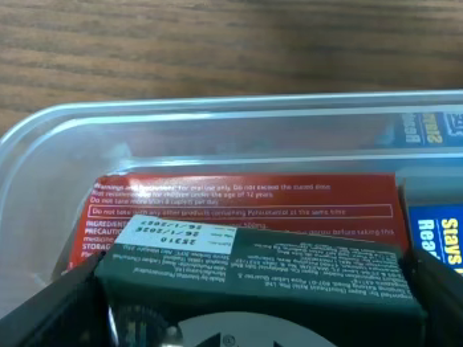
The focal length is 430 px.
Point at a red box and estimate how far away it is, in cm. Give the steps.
Position in the image: (342, 205)
Opposite edges: (80, 222), (401, 206)
Apparent size = √((401 - 80)² + (222 - 206)²) = 321 px
Physical size ≈ 8.3 cm
Depth = focal length · physical size / apparent size = 430 · 8.3 / 321 = 11.1 cm
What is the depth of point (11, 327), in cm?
6.1
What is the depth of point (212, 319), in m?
0.07
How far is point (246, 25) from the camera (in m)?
0.22
